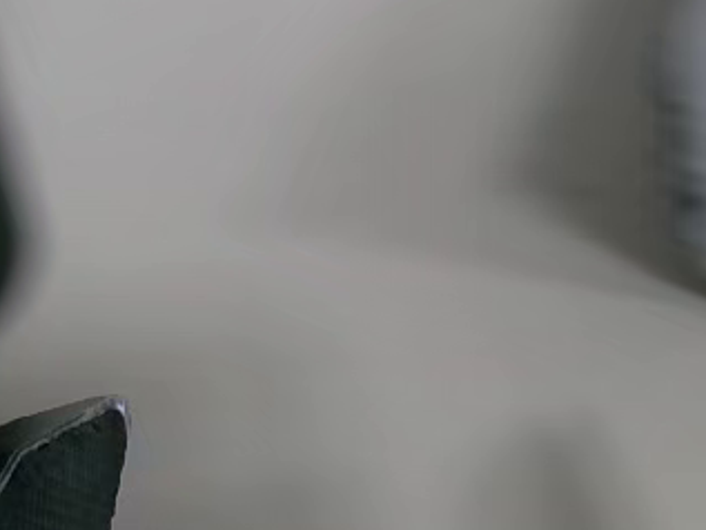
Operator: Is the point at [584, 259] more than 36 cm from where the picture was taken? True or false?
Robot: False
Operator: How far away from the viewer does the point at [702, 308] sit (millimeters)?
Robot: Around 148 mm.
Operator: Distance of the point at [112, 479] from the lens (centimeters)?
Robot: 9.4 cm, roughly.
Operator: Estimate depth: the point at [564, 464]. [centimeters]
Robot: 12.7 cm, roughly.
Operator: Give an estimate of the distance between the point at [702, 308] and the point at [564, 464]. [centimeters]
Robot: I get 4.1 cm.
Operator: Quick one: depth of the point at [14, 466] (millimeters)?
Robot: I'd say 70 mm.
